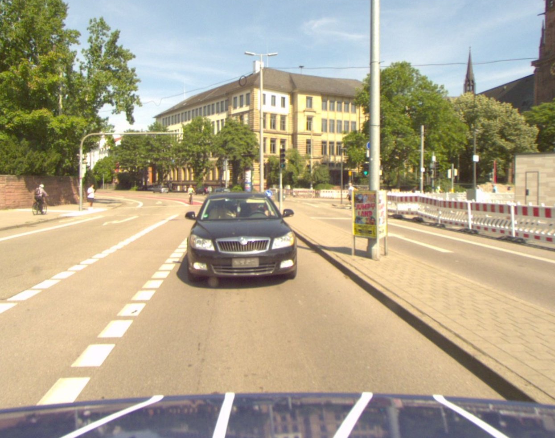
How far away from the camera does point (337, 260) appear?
8274 millimetres

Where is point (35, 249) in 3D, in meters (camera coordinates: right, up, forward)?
(-6.94, -0.87, 10.87)

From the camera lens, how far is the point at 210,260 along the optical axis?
612 centimetres

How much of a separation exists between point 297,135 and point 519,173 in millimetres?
60970

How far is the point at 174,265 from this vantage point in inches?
338

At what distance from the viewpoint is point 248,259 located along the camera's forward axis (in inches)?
232

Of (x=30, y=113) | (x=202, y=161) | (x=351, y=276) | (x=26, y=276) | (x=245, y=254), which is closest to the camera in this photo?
(x=245, y=254)

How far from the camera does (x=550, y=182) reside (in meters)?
17.1

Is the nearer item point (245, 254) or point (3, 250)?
point (245, 254)

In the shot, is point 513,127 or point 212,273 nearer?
point 212,273

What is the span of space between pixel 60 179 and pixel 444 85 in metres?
54.7

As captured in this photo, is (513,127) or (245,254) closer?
(245,254)

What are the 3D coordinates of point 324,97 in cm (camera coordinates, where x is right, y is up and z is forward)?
(856, 2376, 7928)

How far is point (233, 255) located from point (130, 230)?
34.7 feet

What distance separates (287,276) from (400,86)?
2430 inches

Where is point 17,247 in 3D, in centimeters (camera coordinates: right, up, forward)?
(-770, -84, 1115)

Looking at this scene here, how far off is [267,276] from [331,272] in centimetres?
205

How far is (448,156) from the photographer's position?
212 ft

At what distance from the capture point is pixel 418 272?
7325mm

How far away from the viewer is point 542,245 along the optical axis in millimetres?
11518

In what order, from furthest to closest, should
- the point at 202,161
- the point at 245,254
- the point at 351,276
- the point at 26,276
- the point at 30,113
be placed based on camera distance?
the point at 202,161 → the point at 30,113 → the point at 26,276 → the point at 351,276 → the point at 245,254

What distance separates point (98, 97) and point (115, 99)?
1315 millimetres

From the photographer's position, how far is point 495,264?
362 inches
